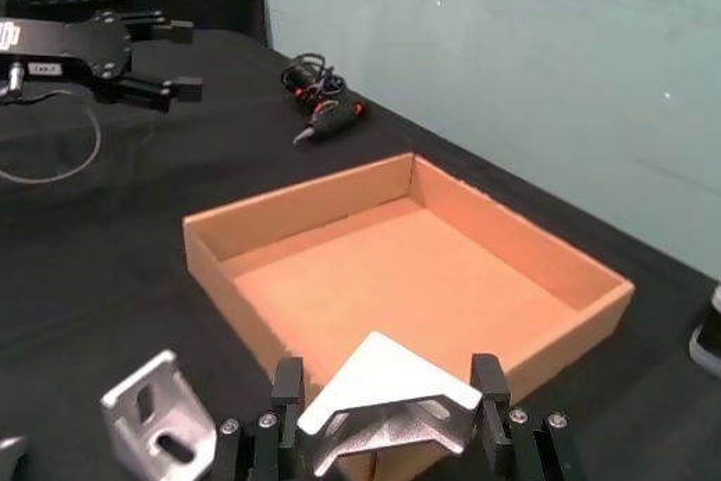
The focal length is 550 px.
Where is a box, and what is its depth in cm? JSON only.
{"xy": [390, 247], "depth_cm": 41.2}
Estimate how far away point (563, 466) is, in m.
0.122
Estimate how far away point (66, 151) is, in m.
0.500
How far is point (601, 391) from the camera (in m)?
0.308
